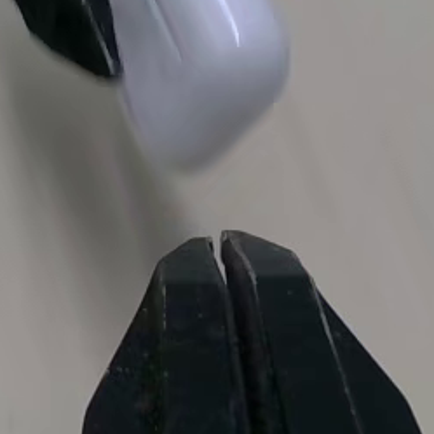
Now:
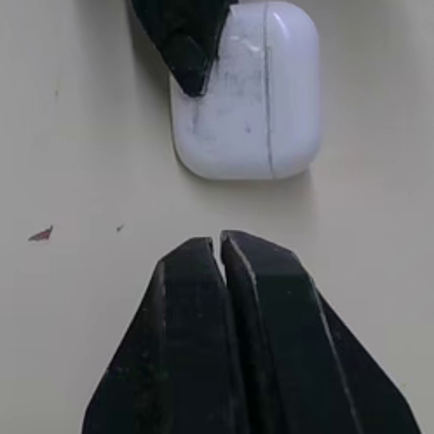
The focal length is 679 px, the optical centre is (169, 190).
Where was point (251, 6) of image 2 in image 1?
moved
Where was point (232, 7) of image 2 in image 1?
moved
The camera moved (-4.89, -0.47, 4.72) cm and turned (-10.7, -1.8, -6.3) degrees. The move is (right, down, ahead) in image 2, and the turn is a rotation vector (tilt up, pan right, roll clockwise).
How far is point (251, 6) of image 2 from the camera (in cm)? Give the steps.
In image 1: it moved, so can't triangulate
Depth by eye ≈ 20.5 cm
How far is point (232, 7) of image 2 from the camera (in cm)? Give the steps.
In image 1: it moved, so can't triangulate
Depth by eye ≈ 20.4 cm
